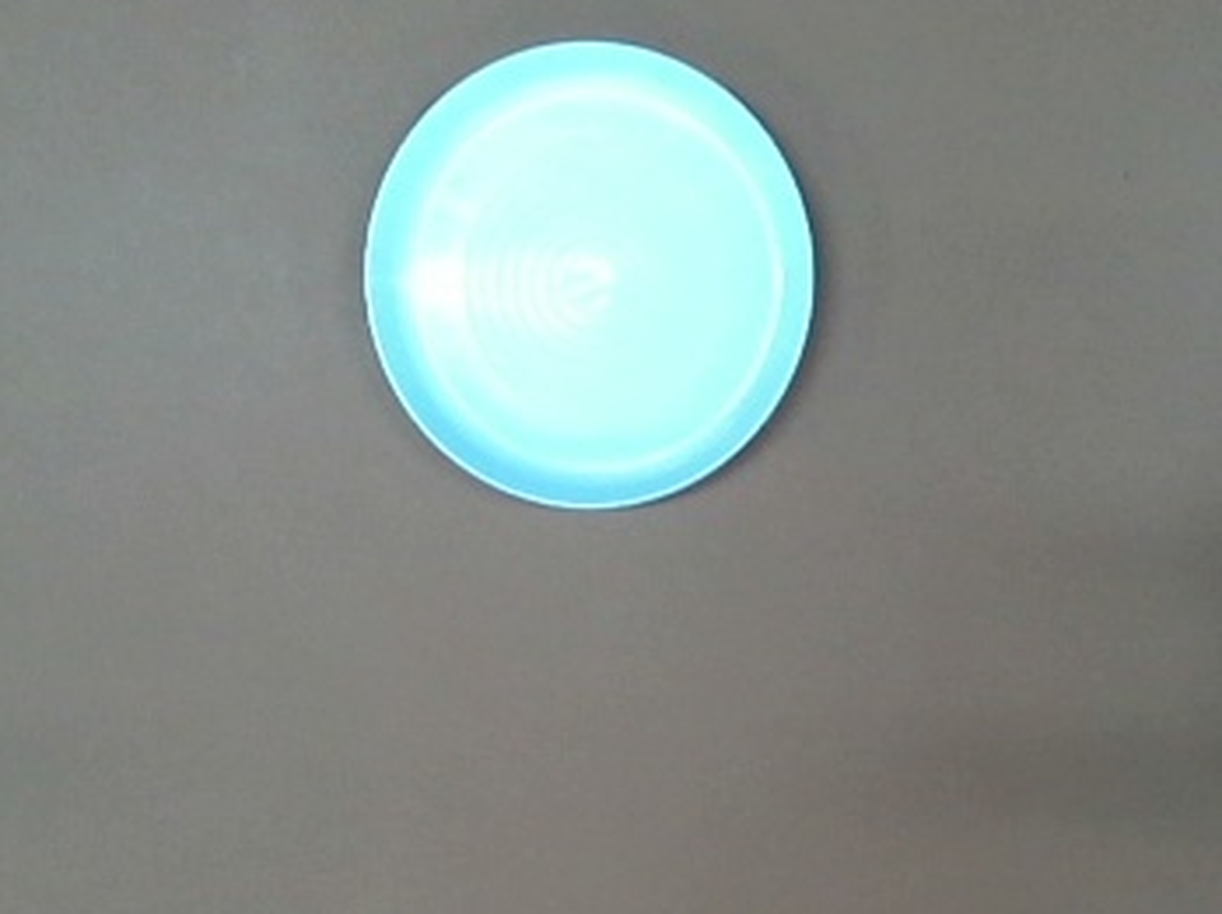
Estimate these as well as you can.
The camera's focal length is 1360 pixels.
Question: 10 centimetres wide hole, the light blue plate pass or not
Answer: Nope.

